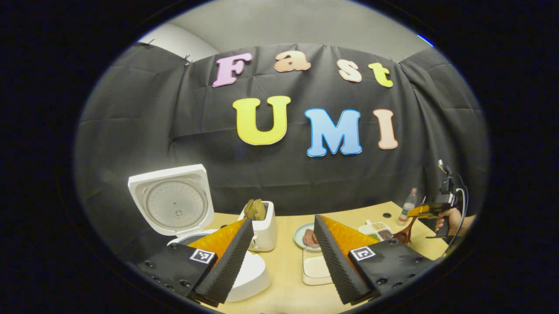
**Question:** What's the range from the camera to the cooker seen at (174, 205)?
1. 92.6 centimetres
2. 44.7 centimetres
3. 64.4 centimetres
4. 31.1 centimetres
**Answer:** 4

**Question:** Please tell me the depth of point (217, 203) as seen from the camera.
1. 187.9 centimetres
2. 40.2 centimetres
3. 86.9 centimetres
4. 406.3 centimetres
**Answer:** 3

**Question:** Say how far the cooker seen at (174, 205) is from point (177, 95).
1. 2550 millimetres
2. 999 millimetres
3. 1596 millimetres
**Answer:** 2

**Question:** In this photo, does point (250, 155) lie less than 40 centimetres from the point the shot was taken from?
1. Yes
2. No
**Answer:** 2

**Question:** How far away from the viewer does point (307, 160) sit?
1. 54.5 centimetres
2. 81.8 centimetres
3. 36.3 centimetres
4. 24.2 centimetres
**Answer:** 2

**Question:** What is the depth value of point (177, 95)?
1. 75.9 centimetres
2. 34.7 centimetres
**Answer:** 1

